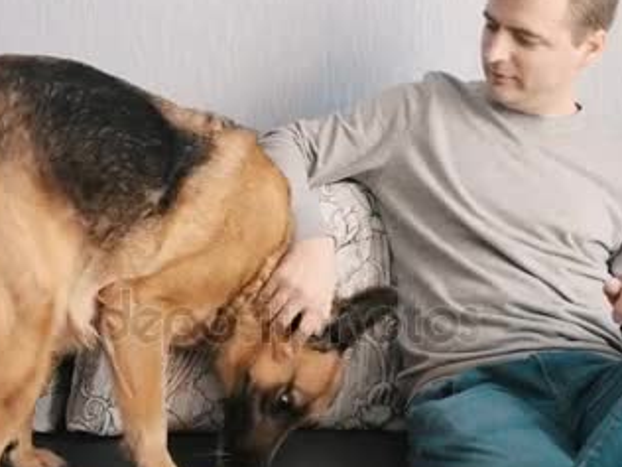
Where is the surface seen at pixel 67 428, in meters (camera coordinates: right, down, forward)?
(-0.54, 0.43, 2.32)

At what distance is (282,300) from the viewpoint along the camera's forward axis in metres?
2.14

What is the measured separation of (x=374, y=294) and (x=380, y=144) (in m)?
0.34

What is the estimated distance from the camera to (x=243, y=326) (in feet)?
7.20

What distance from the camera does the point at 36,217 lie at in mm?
1887

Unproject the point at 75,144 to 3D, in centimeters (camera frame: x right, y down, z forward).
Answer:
(-44, -17, 195)

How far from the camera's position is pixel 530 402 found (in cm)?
201

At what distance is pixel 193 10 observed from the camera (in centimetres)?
259

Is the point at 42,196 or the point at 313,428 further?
the point at 313,428

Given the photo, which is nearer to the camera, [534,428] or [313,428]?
[534,428]

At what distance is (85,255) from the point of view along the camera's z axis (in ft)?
6.48

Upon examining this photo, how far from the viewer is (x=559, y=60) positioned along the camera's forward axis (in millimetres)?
2154

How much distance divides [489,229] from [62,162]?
0.88 meters

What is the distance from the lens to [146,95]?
2123 millimetres

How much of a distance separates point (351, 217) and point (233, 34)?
0.62 meters

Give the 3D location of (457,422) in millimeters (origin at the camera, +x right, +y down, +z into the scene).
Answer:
(269, 347, 1928)

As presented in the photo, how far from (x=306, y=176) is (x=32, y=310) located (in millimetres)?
659

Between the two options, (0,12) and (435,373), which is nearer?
(435,373)

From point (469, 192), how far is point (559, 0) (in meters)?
0.43

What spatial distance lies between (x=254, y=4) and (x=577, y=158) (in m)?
0.90

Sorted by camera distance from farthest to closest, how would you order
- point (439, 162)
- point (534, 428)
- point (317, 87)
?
point (317, 87) → point (439, 162) → point (534, 428)

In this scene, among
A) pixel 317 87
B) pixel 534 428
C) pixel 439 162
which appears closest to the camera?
pixel 534 428

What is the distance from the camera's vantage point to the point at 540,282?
7.08 feet
